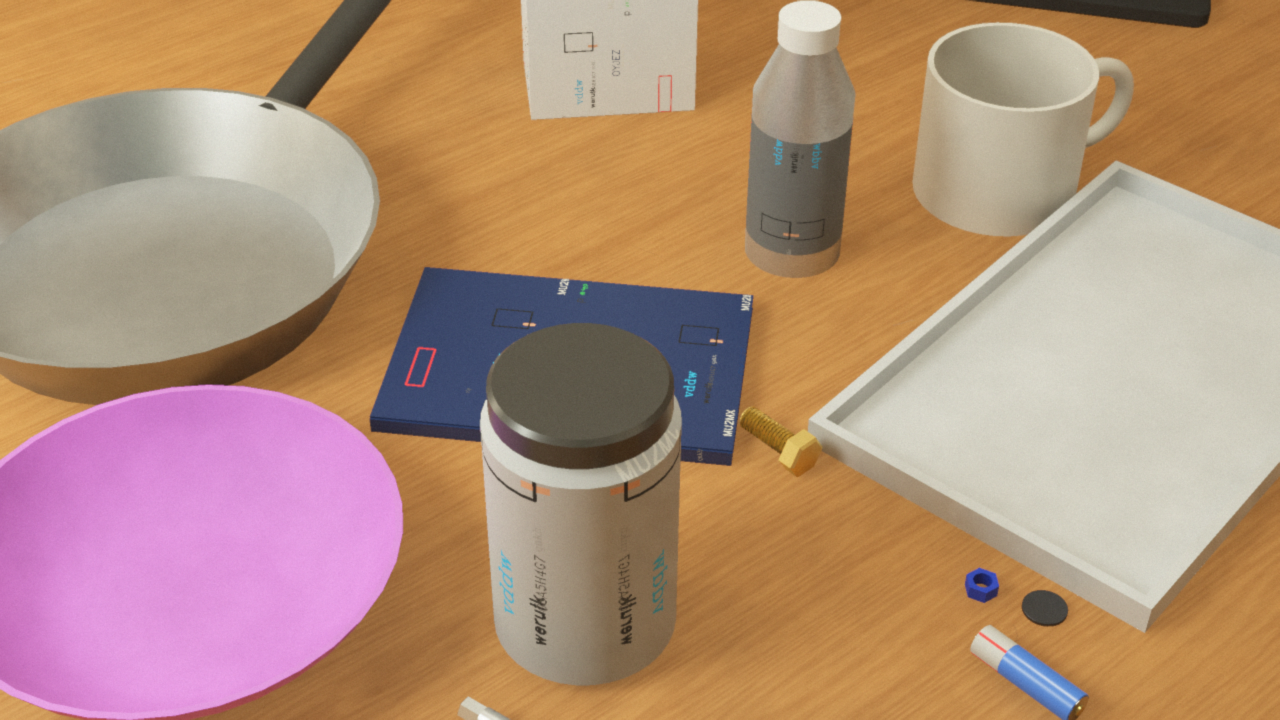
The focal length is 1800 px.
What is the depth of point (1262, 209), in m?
0.996
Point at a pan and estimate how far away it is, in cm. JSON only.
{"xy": [179, 230], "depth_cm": 96.9}
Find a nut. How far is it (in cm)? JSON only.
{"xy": [984, 580], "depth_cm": 78.0}
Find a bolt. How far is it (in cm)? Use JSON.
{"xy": [783, 441], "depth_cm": 83.2}
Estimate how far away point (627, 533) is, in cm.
68.0
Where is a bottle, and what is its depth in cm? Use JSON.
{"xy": [800, 147], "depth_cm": 89.4}
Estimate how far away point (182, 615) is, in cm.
76.1
